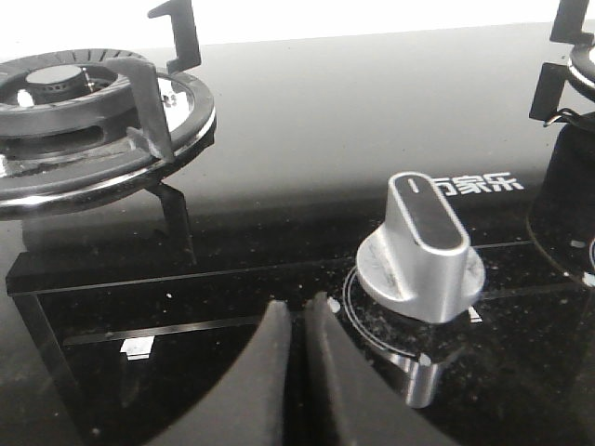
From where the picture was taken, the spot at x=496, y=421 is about 131 mm away.
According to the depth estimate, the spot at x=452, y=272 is 129 mm from the camera.
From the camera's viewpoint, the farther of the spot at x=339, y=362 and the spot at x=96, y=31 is the spot at x=96, y=31.
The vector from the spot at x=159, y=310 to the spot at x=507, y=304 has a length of 132 mm.
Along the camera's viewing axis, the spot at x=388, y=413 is 70 mm out.
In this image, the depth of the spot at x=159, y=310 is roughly 182 mm.
